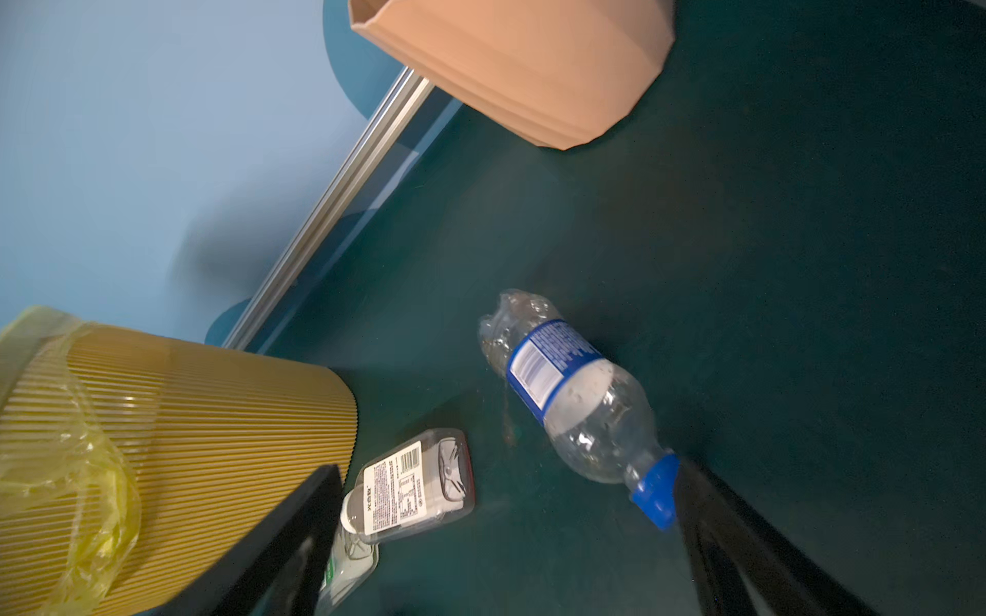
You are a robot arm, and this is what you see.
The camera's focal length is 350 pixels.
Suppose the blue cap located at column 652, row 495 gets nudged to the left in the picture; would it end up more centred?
yes
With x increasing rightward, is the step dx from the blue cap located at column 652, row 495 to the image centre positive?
no
